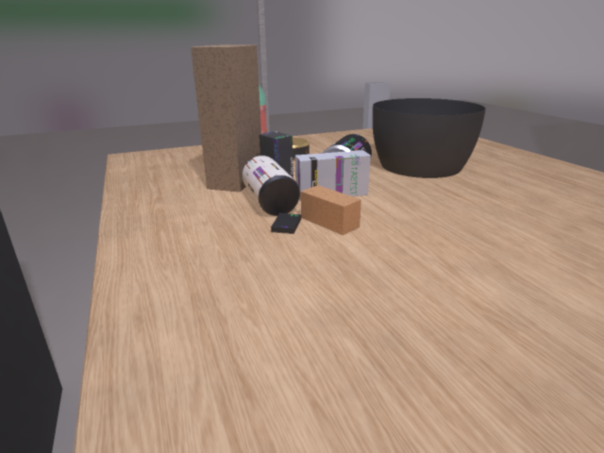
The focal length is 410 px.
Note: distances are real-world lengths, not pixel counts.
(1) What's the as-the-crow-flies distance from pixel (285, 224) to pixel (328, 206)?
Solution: 2.6 inches
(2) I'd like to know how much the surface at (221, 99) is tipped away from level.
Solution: 90 degrees
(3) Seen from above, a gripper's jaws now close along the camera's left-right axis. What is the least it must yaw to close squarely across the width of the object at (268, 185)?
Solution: 19 degrees
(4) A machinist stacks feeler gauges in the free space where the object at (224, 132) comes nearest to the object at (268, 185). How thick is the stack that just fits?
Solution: 0.5 inches
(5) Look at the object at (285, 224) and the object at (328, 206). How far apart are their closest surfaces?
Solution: 0.2 inches
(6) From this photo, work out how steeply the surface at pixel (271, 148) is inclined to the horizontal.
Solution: 90 degrees
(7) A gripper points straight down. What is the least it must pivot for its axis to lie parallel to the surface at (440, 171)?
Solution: 23 degrees
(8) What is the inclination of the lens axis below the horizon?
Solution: 25 degrees
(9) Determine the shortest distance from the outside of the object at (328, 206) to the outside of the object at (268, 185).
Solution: 0.5 inches
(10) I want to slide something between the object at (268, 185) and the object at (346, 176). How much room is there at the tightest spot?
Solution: 0.6 inches
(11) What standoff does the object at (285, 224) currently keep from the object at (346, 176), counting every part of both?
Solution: 2.8 inches
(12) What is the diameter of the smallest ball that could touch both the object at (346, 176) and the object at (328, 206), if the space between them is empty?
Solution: 1.8 inches
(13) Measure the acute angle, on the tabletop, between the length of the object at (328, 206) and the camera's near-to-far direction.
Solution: 43 degrees
